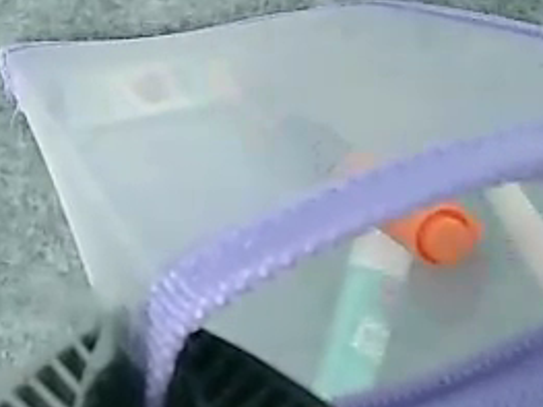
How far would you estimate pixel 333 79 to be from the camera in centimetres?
29.1

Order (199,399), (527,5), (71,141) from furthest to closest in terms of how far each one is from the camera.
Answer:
1. (527,5)
2. (71,141)
3. (199,399)

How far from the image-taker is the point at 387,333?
290mm

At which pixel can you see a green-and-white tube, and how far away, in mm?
[358,321], 290 mm

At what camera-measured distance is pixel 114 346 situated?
0.12 metres

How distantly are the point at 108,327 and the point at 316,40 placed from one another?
18.4 centimetres

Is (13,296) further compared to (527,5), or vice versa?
(527,5)

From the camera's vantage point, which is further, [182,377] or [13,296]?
[13,296]

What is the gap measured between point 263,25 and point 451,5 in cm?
6.7

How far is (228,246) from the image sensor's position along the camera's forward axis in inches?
4.79

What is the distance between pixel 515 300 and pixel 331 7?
0.12 metres

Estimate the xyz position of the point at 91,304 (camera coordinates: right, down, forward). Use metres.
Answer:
(-0.058, 0.033, 0.297)

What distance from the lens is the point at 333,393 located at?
0.28 metres

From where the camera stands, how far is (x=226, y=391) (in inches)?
4.55

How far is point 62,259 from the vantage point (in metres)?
0.30

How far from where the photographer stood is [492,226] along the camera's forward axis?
0.30 m

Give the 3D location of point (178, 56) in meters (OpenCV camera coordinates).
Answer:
(-0.029, -0.046, 0.291)

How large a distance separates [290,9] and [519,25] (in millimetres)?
76
